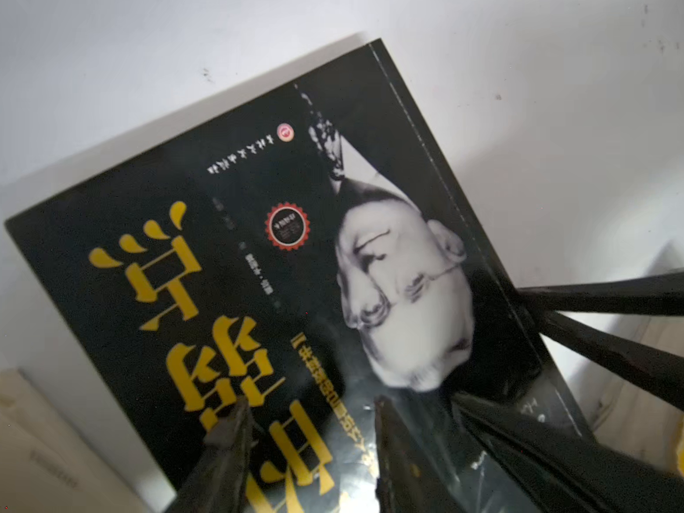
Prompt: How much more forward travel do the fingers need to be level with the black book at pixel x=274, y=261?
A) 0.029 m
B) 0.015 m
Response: A)

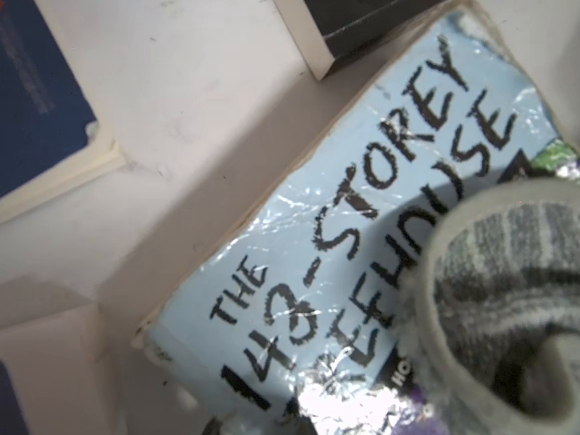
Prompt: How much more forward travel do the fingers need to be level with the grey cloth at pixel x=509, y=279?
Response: 0.018 m

